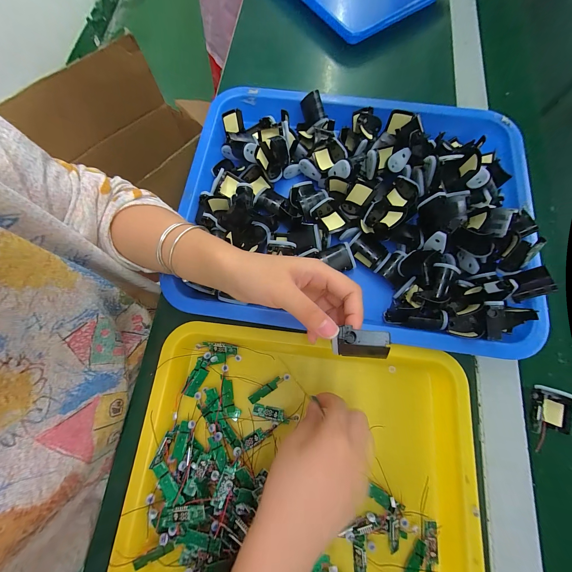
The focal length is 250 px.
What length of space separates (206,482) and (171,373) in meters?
0.112

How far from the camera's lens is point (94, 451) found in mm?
222

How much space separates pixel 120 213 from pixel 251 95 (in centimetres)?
26.6

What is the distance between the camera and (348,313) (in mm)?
192

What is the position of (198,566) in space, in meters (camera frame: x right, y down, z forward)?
(-0.082, 0.261, 0.229)

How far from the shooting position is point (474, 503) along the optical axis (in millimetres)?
231

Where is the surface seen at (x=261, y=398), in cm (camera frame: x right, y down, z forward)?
(-2.8, 12.9, 28.3)

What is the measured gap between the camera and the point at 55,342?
20.1 cm

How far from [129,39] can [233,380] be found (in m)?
0.958

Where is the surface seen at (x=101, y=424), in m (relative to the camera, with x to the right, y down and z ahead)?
(-0.175, 0.131, 0.232)

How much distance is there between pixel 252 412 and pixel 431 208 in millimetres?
320

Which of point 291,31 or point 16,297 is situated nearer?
point 16,297

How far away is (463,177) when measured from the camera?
28.3 centimetres

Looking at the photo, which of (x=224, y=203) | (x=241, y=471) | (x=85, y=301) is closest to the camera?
(x=85, y=301)

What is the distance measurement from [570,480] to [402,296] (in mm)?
1647

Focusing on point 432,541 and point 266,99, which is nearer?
point 432,541

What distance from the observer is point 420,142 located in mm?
313

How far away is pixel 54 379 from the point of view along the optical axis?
0.654ft

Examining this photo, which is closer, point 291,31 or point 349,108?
point 349,108

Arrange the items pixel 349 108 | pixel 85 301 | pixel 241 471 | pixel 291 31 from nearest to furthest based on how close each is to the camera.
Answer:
pixel 85 301 < pixel 241 471 < pixel 349 108 < pixel 291 31

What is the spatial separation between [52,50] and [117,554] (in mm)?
2128

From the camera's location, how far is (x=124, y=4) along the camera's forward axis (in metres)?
1.598

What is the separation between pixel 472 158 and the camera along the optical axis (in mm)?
286
